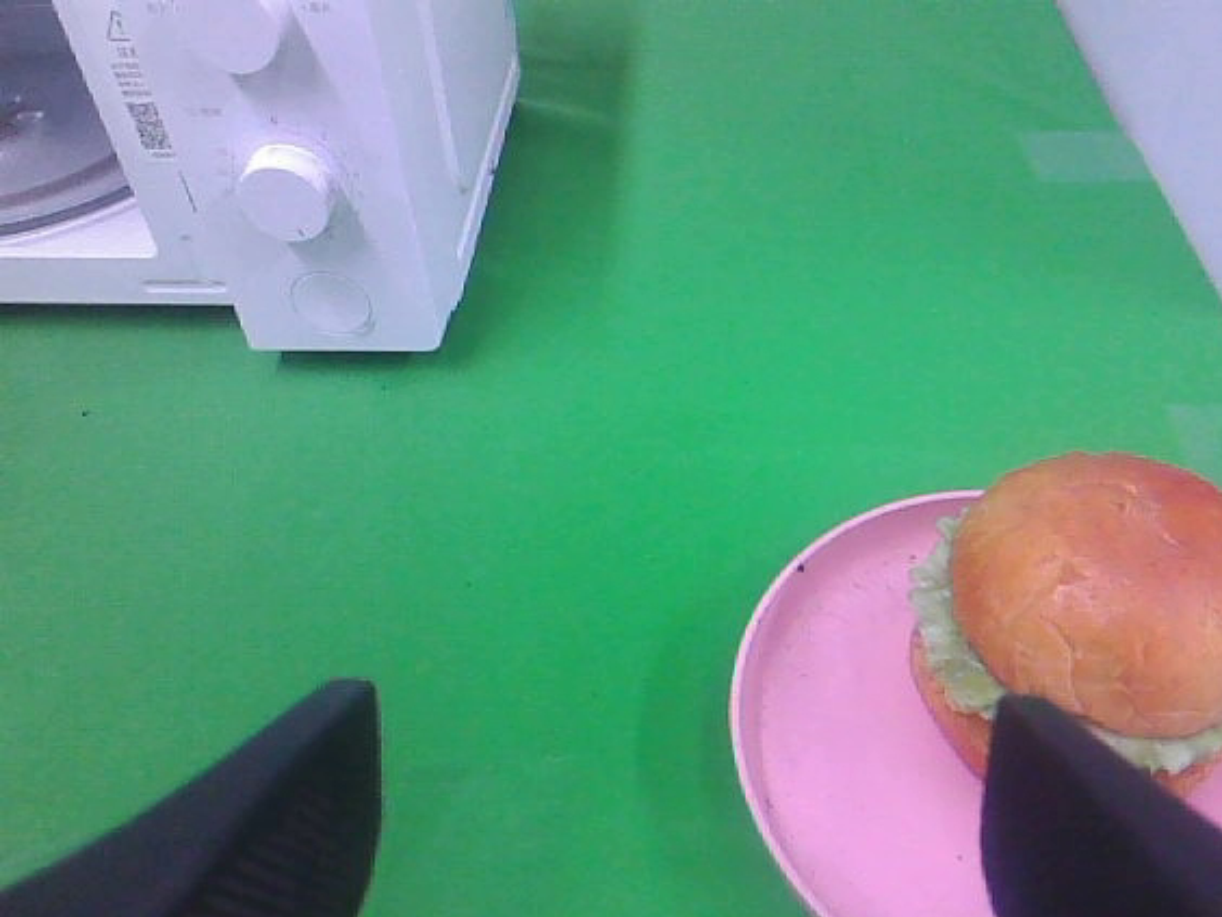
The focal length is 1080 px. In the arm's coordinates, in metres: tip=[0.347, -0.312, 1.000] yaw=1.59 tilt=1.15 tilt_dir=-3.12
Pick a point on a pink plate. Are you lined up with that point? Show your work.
Pink plate: pixel (863, 803)
Where the gripper would land, going straight down: below the picture
Error right in the picture ≈ 0.062 m
Error up in the picture ≈ 0.122 m
Picture right, in the arm's axes = (cos(yaw), sin(yaw)) = (cos(1.59), sin(1.59)) = (-0.019, 1.000)
Picture up, in the arm's axes = (-sin(yaw), cos(yaw)) = (-1.000, -0.019)
Move = error right × picture right + error up × picture up = 0.062 × (-0.019, 1.000) + 0.122 × (-1.000, -0.019) = (-0.123, 0.060) m
Goal = tip + move = (0.347, -0.312) + (-0.123, 0.060) = (0.224, -0.252) m
Distance to move = √((-0.123)² + 0.060²) = 0.137 m
Lined up (within 0.02 m)? 0.137 ≥ 0.02, so no
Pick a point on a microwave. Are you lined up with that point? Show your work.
Microwave: pixel (282, 161)
Where the gripper would land, going straight down: below the picture
Error right in the picture ≈ -0.158 m
Error up in the picture ≈ 0.335 m
Picture right, in the arm's axes = (cos(yaw), sin(yaw)) = (cos(1.59), sin(1.59)) = (-0.019, 1.000)
Picture up, in the arm's axes = (-sin(yaw), cos(yaw)) = (-1.000, -0.019)
Move = error right × picture right + error up × picture up = -0.158 × (-0.019, 1.000) + 0.335 × (-1.000, -0.019) = (-0.332, -0.164) m
Goal = tip + move = (0.347, -0.312) + (-0.332, -0.164) = (0.015, -0.476) m
Distance to move = √((-0.332)² + (-0.164)²) = 0.370 m
Lined up (within 0.02 m)? 0.370 ≥ 0.02, so no
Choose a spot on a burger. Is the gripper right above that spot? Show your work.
Burger: pixel (1110, 586)
Where the gripper would land, going straight down: below the picture
Error right in the picture ≈ 0.125 m
Error up in the picture ≈ 0.139 m
Picture right, in the arm's axes = (cos(yaw), sin(yaw)) = (cos(1.59), sin(1.59)) = (-0.019, 1.000)
Picture up, in the arm's axes = (-sin(yaw), cos(yaw)) = (-1.000, -0.019)
Move = error right × picture right + error up × picture up = 0.125 × (-0.019, 1.000) + 0.139 × (-1.000, -0.019) = (-0.141, 0.122) m
Goal = tip + move = (0.347, -0.312) + (-0.141, 0.122) = (0.206, -0.190) m
Distance to move = √((-0.141)² + 0.122²) = 0.186 m
Lined up (within 0.02 m)? 0.186 ≥ 0.02, so no
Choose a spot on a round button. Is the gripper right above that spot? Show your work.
Round button: pixel (330, 302)
Where the gripper would land, going straight down: below the picture
Error right in the picture ≈ -0.158 m
Error up in the picture ≈ 0.347 m
Picture right, in the arm's axes = (cos(yaw), sin(yaw)) = (cos(1.59), sin(1.59)) = (-0.019, 1.000)
Picture up, in the arm's axes = (-sin(yaw), cos(yaw)) = (-1.000, -0.019)
Move = error right × picture right + error up × picture up = -0.158 × (-0.019, 1.000) + 0.347 × (-1.000, -0.019) = (-0.344, -0.165) m
Goal = tip + move = (0.347, -0.312) + (-0.344, -0.165) = (0.003, -0.477) m
Distance to move = √((-0.344)² + (-0.165)²) = 0.382 m
Lined up (within 0.02 m)? 0.382 ≥ 0.02, so no
